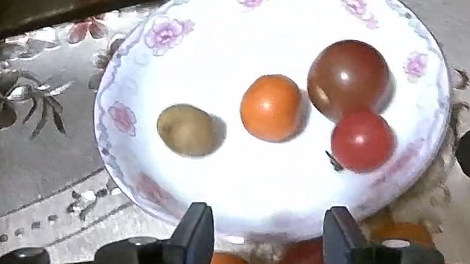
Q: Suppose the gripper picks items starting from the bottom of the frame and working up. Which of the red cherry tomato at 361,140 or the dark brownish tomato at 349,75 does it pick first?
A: the red cherry tomato
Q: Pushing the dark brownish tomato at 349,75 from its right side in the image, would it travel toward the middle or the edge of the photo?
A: the middle
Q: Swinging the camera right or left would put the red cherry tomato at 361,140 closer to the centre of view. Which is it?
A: right
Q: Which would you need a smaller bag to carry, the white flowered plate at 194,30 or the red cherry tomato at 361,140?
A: the red cherry tomato
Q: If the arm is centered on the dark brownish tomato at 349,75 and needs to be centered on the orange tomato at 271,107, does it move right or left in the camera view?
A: left
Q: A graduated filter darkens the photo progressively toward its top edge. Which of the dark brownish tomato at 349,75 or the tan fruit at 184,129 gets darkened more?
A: the dark brownish tomato
